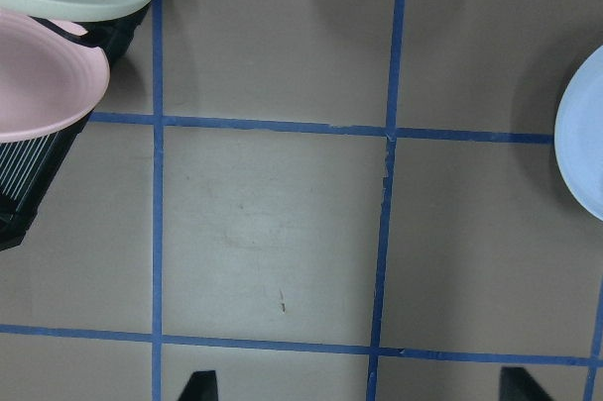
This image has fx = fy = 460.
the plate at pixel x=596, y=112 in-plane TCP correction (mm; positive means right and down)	(265, -125)
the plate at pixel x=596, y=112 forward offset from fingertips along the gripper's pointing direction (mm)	322
